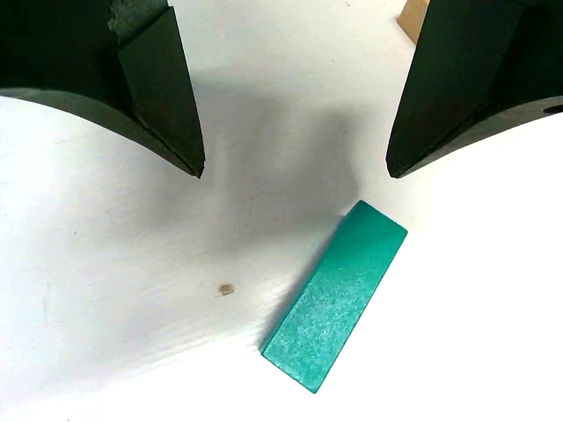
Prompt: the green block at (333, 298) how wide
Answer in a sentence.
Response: Measured across, the green block at (333, 298) comes to 1.0 inches.

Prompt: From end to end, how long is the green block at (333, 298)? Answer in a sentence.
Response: The estimated length of the green block at (333, 298) is 3.0 inches.

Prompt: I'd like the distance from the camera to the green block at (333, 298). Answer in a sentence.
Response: Judging by eye, the green block at (333, 298) is 5.3 inches from the camera.

